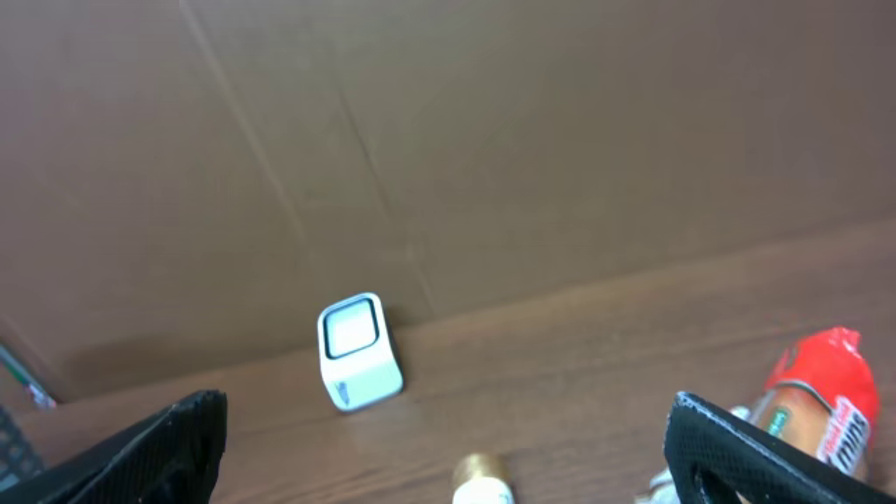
Where's the gold cap relative to the claw, left or right? Right
In the gripper's own coordinates, how far up or down is the gold cap from its approach axis? No need to be exact. 10 inches down
Along the gripper's forward direction, how far do the fingertips have left to the gold cap? No need to be exact. 8 inches
